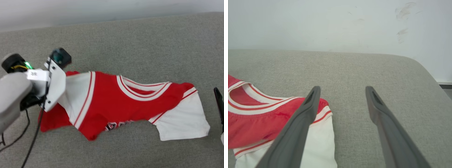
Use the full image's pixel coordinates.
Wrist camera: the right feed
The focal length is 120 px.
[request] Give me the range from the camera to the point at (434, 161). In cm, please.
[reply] ~16.5 cm.
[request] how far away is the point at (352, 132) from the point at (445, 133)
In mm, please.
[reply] ~173 mm.
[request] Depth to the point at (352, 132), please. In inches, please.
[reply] ~7.7 in.
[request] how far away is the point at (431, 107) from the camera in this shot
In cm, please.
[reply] ~24.1 cm.
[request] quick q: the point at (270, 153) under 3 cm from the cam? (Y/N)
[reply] N.
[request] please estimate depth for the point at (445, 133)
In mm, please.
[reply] ~200 mm.
